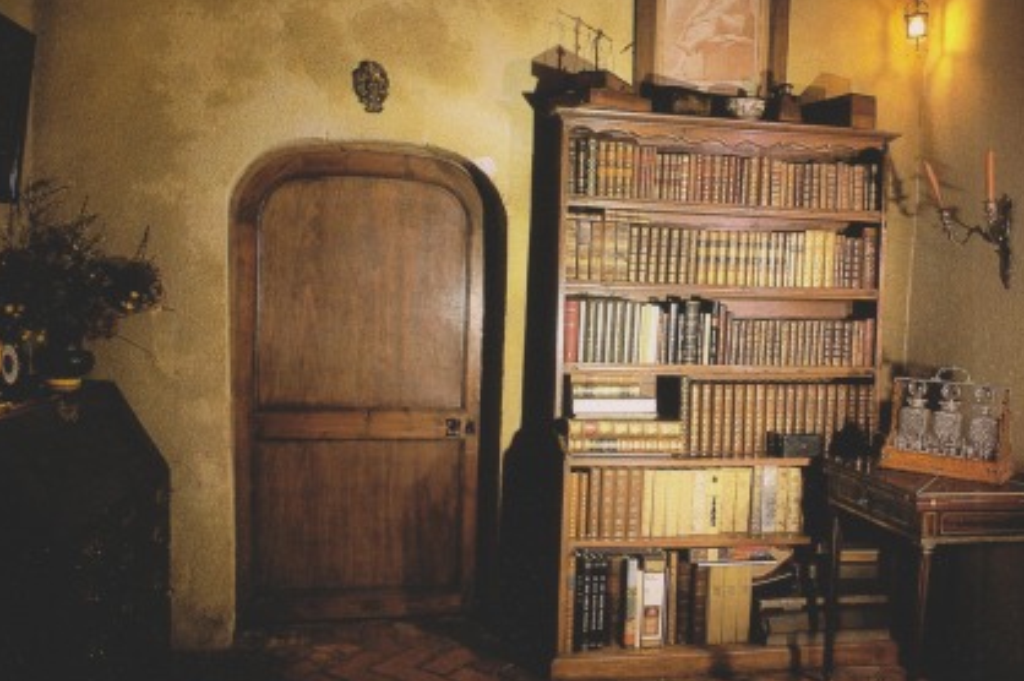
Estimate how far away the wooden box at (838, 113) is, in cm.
351.2
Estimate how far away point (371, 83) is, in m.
3.551
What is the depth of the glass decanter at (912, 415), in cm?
322.1
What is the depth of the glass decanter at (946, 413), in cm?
315.2
